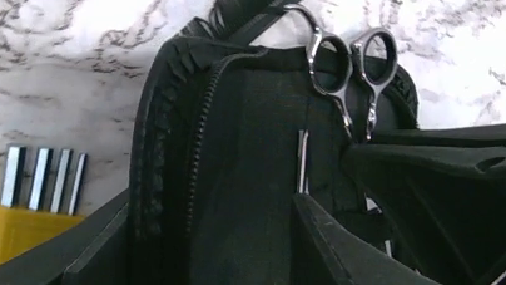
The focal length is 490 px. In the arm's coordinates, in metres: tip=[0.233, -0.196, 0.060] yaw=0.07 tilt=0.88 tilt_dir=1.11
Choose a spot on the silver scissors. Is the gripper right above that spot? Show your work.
Silver scissors: pixel (352, 55)
Spot straight below the gripper: (157, 176)
Offset right in the picture ≈ 0.090 m
Offset up in the picture ≈ 0.047 m
Picture right, in the arm's axes = (cos(yaw), sin(yaw)) = (cos(0.07), sin(0.07)) = (0.998, 0.070)
Picture up, in the arm's axes = (-sin(yaw), cos(yaw)) = (-0.070, 0.998)
Move = offset right * picture right + offset up * picture up = 0.090 * (0.998, 0.070) + 0.047 * (-0.070, 0.998) = (0.087, 0.053) m
Goal = tip + move = (0.233, -0.196) + (0.087, 0.053) = (0.320, -0.143) m
Length of the move = sqrt(0.087^2 + 0.053^2) = 0.102 m
Lined up (within 0.02 m)? 0.102 >= 0.02, so no
